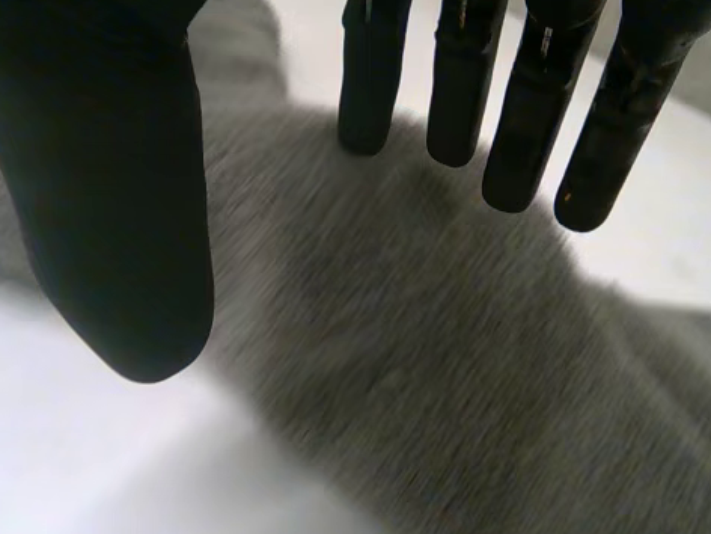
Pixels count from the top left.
The photo places the point at (695, 328) at a depth of 28.2 centimeters.
The photo places the point at (231, 497) at a depth of 16.8 centimeters.
The photo places the point at (693, 230) at a depth of 37.8 centimeters.
The photo places the point at (696, 190) at a depth of 43.4 centimeters.
The photo places the point at (656, 311) at a depth of 28.4 centimeters.
